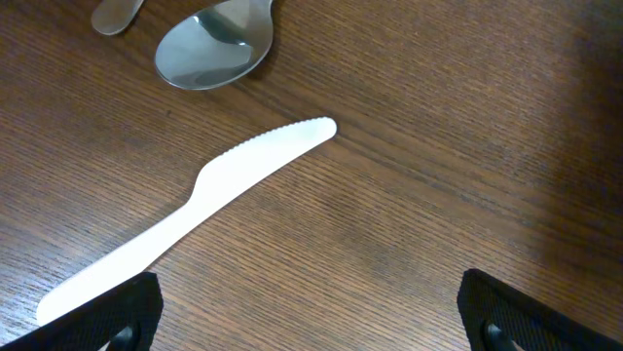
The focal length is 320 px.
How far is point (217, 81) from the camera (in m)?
0.145
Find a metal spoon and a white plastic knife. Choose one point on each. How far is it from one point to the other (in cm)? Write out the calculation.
Metal spoon: pixel (215, 47), depth ≈ 15.0 cm
White plastic knife: pixel (243, 166), depth ≈ 16.0 cm
Difference in the image plane ≈ 5.7 cm
Depth difference = 16.0 − 15.0 = 1.0 cm
Straight-line distance = √(difference in the image plane² + depth difference²) = √(5.7² + 1.0²) = 5.8 cm
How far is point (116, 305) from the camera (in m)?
0.074
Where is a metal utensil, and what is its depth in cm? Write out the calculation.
Location: (113, 15)
Opposite edges: (91, 17), (132, 17)
Apparent size = 132 − 91 = 41 px
Physical size ≈ 2.2 cm
Depth = focal length × physical size / apparent size = 320 × 2.2 / 41 = 17.2 cm
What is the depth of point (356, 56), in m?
0.166
